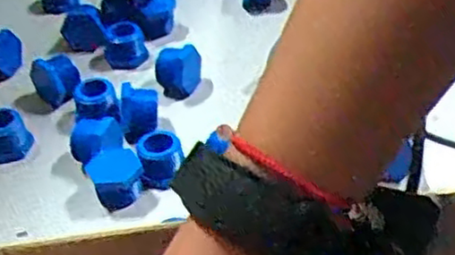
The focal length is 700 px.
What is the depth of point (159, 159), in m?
0.489
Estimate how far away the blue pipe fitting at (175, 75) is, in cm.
57.1
